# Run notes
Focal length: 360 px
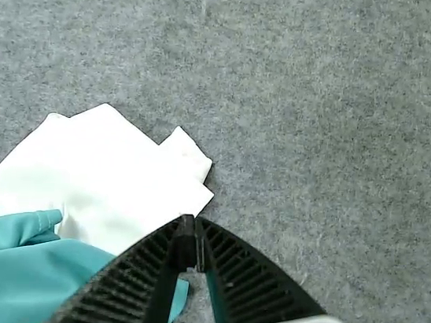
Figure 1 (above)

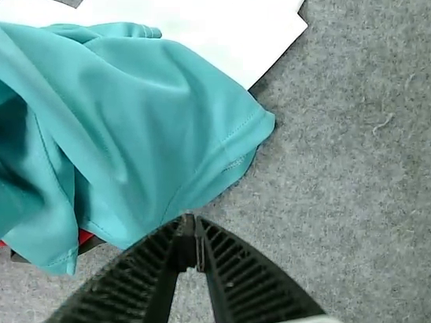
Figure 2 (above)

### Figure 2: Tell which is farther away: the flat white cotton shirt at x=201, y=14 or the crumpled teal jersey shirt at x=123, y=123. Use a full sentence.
Of the flat white cotton shirt at x=201, y=14 and the crumpled teal jersey shirt at x=123, y=123, the one sitting further away is the flat white cotton shirt.

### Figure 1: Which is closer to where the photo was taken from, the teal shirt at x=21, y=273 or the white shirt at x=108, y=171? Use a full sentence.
Comparing the teal shirt at x=21, y=273 with the white shirt at x=108, y=171, the nearer to the camera is the teal shirt.

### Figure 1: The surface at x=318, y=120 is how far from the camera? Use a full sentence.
The surface at x=318, y=120 appears at a camera distance of 26.9 cm.

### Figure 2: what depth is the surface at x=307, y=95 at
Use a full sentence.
The photo places the surface at x=307, y=95 at a depth of 26.7 cm.

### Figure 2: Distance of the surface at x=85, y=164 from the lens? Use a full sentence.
The z-distance from the camera to the surface at x=85, y=164 is 16.4 cm.

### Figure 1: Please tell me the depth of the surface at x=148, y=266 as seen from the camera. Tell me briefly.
The depth of the surface at x=148, y=266 is 10.1 cm.

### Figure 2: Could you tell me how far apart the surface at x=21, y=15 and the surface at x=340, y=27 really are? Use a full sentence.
In the real scene, the surface at x=21, y=15 and the surface at x=340, y=27 are separated by 21.5 cm, point to point.

